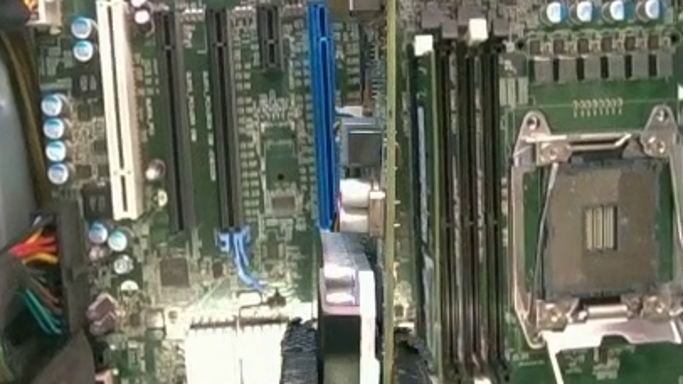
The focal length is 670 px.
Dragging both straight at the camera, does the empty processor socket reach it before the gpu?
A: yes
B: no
B
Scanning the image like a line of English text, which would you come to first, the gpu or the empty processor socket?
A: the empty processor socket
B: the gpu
B
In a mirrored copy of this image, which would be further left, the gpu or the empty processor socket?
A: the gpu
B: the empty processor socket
B
